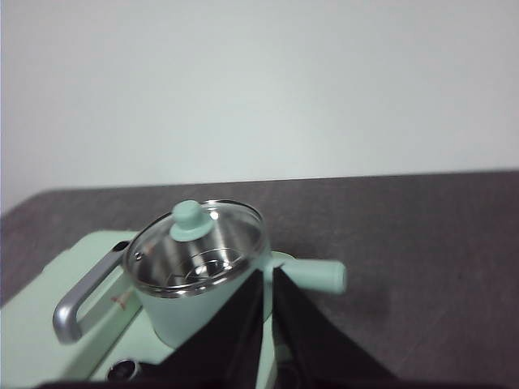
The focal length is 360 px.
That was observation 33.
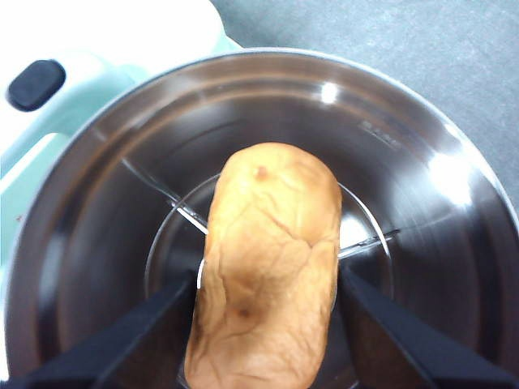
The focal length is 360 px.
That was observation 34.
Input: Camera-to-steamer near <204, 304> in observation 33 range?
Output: Roughly 35.0cm from the viewpoint.
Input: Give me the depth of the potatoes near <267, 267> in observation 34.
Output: It's about 9.5cm away.
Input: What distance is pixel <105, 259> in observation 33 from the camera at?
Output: Roughly 43.6cm from the viewpoint.
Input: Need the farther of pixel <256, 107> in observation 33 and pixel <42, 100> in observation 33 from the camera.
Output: Pixel <42, 100> in observation 33 is further away.
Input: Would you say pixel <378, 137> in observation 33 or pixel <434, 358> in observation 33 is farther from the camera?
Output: Pixel <378, 137> in observation 33 is further away.
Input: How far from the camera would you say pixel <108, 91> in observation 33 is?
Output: Estimated at 81.7cm.
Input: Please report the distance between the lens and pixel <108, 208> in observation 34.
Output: 13.2cm or so.
